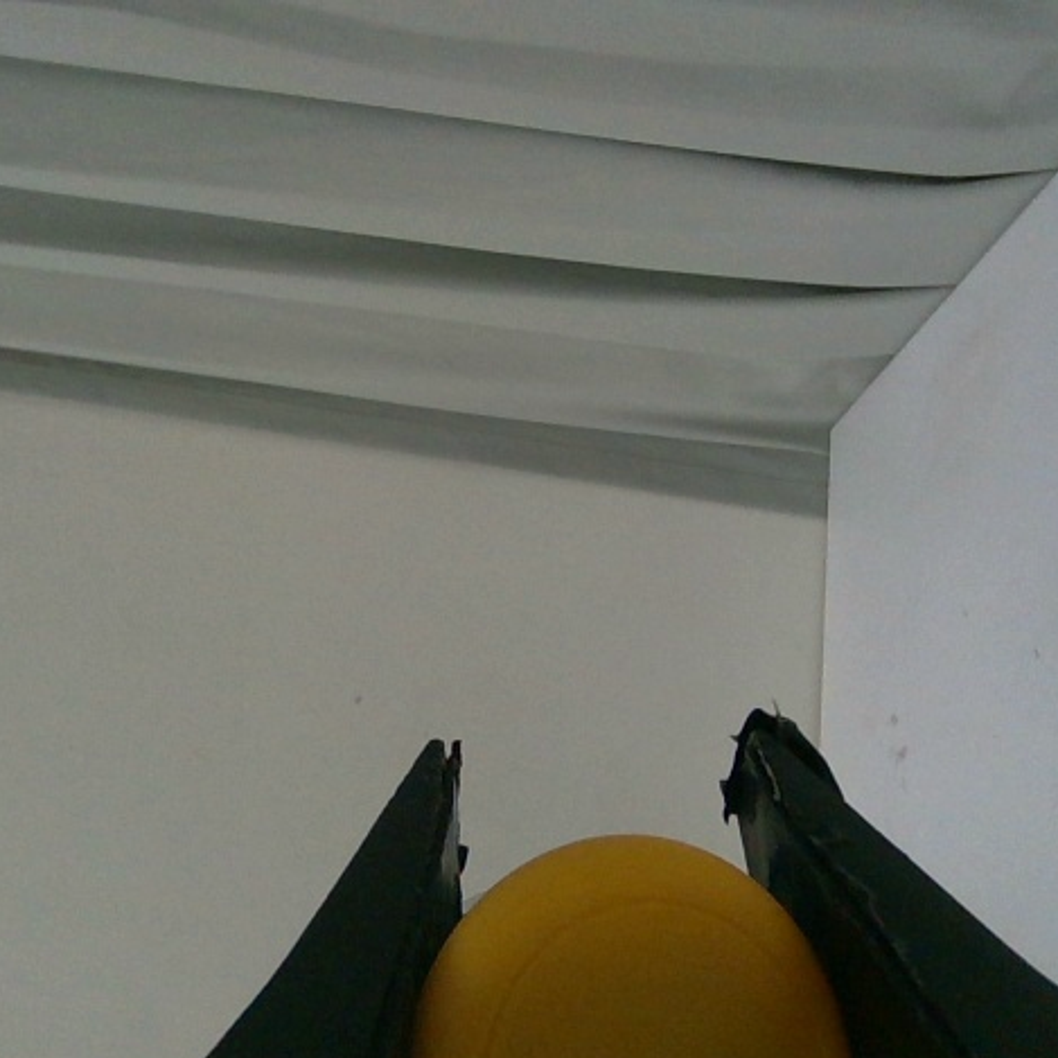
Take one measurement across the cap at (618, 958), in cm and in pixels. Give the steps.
Physical span ≈ 3.1 cm
Edges: (441, 958), (815, 958)
Span in the image = 815 - 441 = 374 px
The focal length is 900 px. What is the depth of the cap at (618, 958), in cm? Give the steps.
Distance from the camera = focal length · physical span / span in the image = 900 · 3.1 / 374 = 7.5 cm
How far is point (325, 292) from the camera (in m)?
0.68
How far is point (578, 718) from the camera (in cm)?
80.0
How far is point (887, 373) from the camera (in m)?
0.75
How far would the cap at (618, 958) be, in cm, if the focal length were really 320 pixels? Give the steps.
Distance from the camera = focal length · physical span / span in the image = 320 · 3.1 / 374 = 2.7 cm
